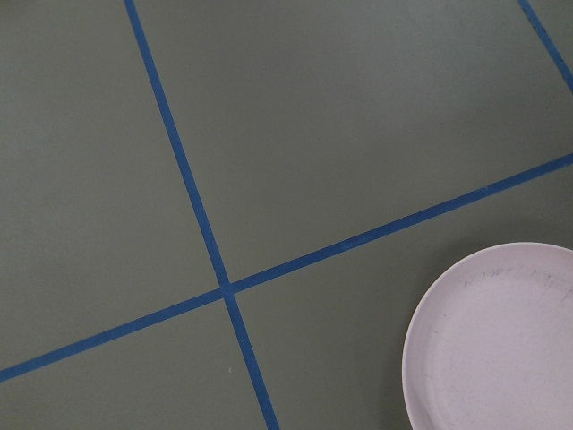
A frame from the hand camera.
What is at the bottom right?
It is a pale pink round plate, partly cut off by the edge of the photo.
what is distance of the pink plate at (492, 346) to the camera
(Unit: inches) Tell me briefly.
I'd say 14.6 inches.
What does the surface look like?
It is a flat grey surface crossed by straight blue lines.
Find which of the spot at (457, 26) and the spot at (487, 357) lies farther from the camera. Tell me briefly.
The spot at (457, 26) is more distant.
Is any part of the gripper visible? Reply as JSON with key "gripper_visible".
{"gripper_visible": false}
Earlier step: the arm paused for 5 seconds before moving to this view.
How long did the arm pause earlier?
The arm paused for 5 seconds.
